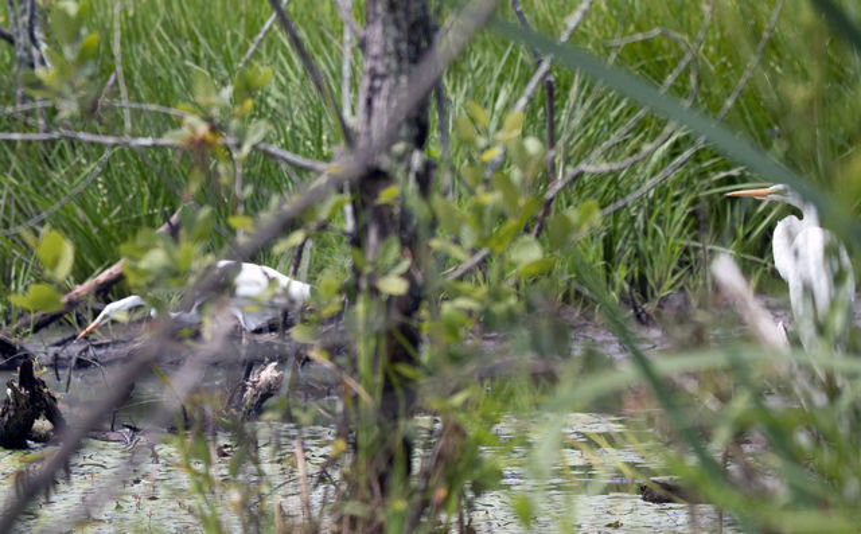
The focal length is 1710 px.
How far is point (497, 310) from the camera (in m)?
4.287
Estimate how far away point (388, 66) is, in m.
4.557
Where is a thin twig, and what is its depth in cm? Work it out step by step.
Location: (303, 476)
Edges: (299, 431), (308, 521)
Span in the image = √((308 - 299)² + (521 - 431)²) = 90 px
Real span ≈ 24.4 cm
Depth = focal length × real span / span in the image = 1710 × 24.4 / 90 = 463.6 cm
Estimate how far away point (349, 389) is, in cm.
454.5
